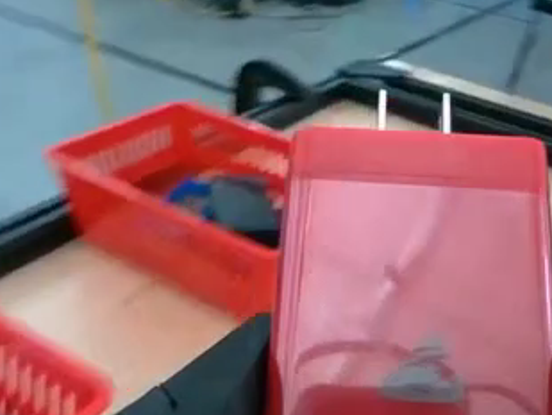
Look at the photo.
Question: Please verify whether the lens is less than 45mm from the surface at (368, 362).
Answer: Nope.

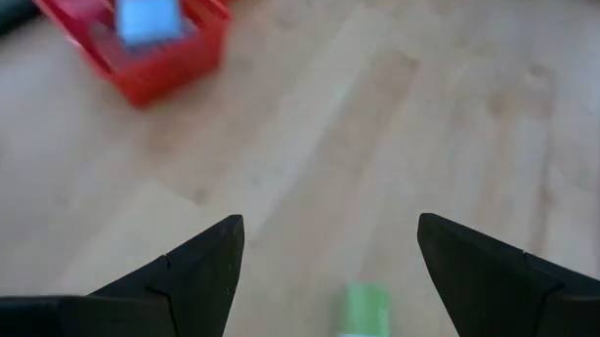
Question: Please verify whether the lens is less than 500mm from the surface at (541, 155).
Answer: Yep.

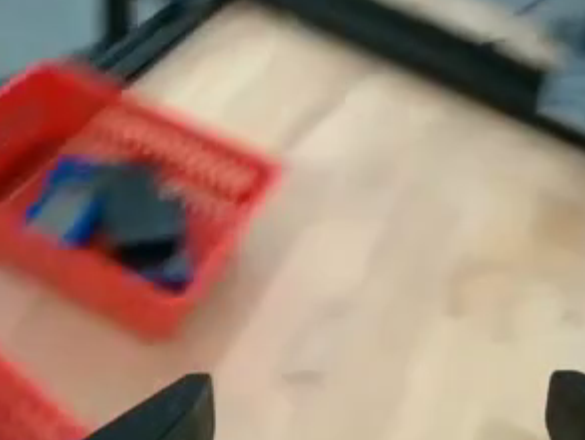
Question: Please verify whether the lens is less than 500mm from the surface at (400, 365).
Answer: Yep.

